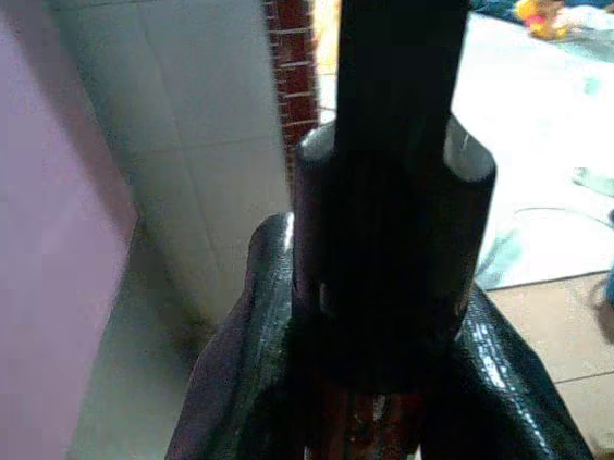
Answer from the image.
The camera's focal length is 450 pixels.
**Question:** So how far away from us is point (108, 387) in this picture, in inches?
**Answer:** Approximately 20.3 in.

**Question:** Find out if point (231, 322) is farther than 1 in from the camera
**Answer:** Yes.

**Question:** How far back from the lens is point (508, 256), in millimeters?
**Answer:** Approximately 1191 mm.

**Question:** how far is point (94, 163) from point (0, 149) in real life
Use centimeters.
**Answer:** Approximately 18.4 cm.

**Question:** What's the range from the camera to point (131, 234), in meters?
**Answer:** Approximately 0.667 m.

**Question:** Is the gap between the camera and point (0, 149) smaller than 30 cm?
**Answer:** No.

